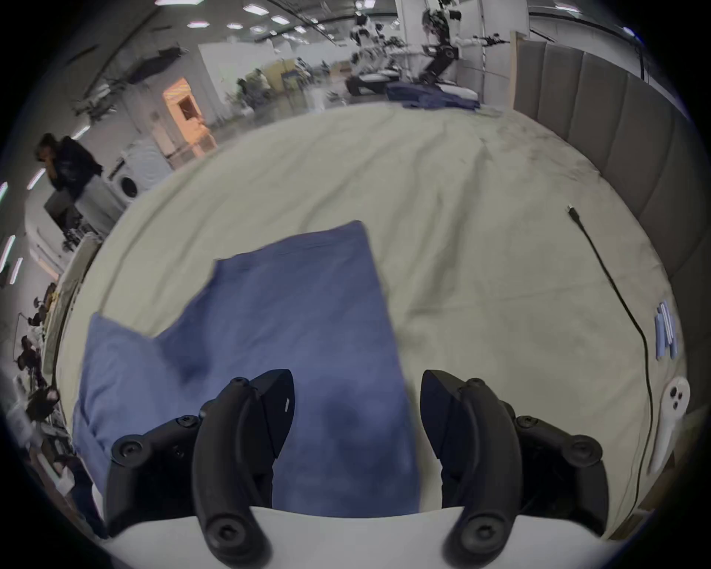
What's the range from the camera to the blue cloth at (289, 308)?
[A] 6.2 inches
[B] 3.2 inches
A
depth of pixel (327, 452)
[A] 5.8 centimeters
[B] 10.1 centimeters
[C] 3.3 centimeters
B
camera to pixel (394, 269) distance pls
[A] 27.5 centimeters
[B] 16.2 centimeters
B
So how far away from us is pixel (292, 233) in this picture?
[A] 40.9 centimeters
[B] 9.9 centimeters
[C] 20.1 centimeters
C
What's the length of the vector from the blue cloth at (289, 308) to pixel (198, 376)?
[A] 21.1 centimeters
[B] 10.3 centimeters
B
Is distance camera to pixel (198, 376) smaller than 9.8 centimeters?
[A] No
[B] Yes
A
